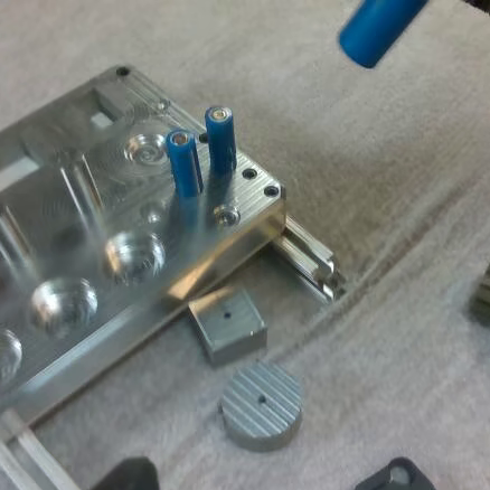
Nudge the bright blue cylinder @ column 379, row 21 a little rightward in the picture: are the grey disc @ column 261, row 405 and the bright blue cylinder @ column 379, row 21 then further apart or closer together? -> further apart
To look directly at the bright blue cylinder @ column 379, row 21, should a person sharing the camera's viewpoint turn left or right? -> right
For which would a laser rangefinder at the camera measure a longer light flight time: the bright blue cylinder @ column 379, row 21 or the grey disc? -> the grey disc
